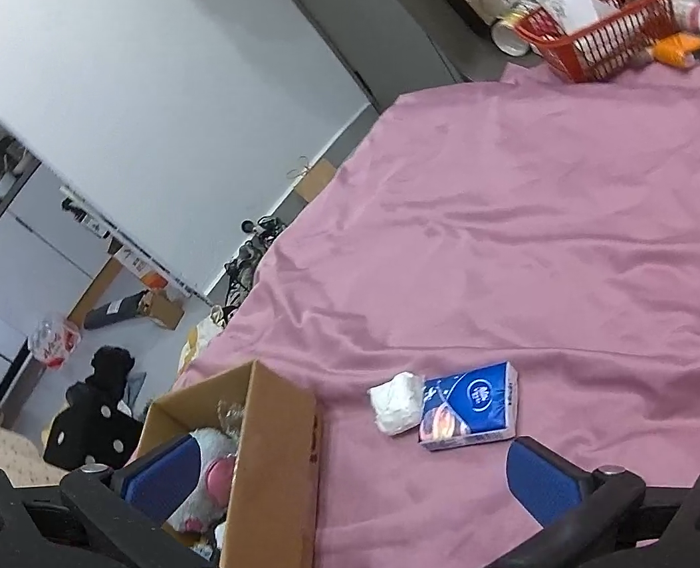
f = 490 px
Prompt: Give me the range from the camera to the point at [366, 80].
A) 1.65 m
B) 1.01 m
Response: A

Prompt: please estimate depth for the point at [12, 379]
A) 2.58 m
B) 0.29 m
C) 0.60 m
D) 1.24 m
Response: A

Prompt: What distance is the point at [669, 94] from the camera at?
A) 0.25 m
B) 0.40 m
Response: B

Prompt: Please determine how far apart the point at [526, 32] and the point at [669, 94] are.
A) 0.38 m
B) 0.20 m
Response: B

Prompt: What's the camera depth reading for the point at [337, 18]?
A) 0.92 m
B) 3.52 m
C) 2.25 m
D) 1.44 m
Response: D

